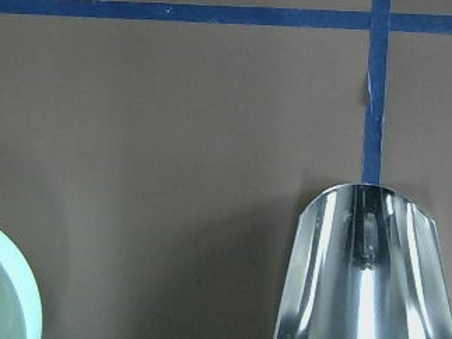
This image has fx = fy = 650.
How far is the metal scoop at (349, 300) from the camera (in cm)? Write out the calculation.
Actual span ≈ 8.7 cm
Endpoints: (281, 300), (447, 300)
Span in pixels = 447 - 281 = 166 px
Distance from the camera = focal length * actual span / span in pixels = 650 * 8.7 / 166 = 34.1 cm
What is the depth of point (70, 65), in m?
0.373
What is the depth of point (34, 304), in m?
0.358
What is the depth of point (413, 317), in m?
0.338
